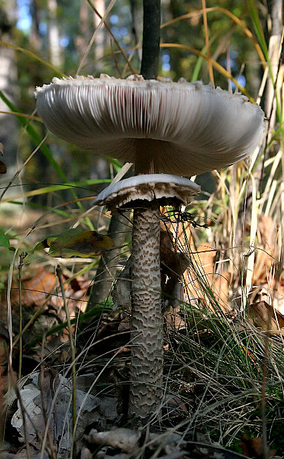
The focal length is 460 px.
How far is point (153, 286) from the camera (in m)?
0.331
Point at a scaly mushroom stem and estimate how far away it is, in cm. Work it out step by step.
Location: (146, 315)
Opposite edges: (146, 418), (152, 201)
Size in the image = √((152 - 146)² + (418 - 201)²) = 217 px
Physical size ≈ 15.6 cm
Distance = focal length × physical size / size in the image = 460 × 15.6 / 217 = 33.1 cm
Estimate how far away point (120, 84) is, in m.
0.267
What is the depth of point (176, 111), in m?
0.275
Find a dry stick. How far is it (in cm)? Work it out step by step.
Location: (20, 312)
Opposite edges: (19, 379), (23, 252)
Size in the image = √((23 - 19)² + (379 - 252)²) = 127 px
Physical size ≈ 9.4 cm
Distance = focal length × physical size / size in the image = 460 × 9.4 / 127 = 34.0 cm
